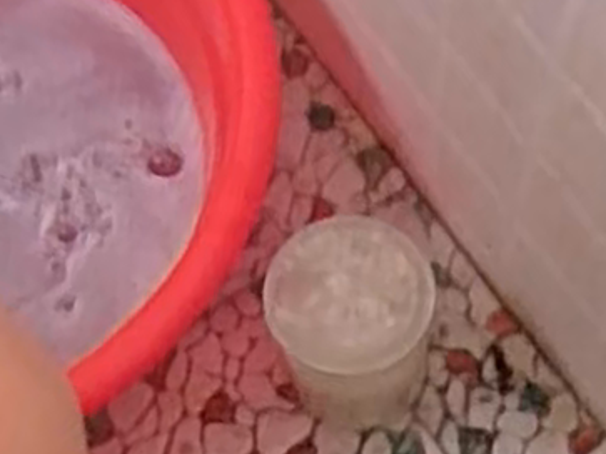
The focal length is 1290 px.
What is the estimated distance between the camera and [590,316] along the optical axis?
2.184 feet

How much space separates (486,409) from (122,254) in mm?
240

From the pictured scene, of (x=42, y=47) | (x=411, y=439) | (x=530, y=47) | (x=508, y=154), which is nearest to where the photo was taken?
(x=530, y=47)

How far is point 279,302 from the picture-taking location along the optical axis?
0.664m

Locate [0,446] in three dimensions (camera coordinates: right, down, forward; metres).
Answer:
(-0.080, 0.058, 0.344)

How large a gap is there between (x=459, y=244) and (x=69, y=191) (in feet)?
0.782

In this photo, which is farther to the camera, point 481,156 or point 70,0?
point 70,0

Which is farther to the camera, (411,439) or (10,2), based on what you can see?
(10,2)

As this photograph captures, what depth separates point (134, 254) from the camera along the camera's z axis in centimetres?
79.6

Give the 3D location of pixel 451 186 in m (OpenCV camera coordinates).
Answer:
(0.086, -0.024, 0.752)

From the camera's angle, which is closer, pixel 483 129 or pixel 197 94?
pixel 483 129

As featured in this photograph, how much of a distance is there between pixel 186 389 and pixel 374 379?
0.471 feet

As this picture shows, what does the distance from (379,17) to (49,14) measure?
24.2 centimetres

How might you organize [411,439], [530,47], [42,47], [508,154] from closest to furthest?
[530,47], [508,154], [411,439], [42,47]

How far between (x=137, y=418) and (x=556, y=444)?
0.246 metres

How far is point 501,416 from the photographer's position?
745 mm

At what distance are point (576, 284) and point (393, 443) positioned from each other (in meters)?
0.157

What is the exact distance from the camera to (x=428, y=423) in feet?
2.488

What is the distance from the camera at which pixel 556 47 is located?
54.3cm

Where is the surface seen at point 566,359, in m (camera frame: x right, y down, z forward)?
(0.150, 0.075, 0.728)

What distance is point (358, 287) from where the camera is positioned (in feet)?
2.159

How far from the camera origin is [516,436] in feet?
2.415

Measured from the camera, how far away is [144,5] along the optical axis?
2.697 feet
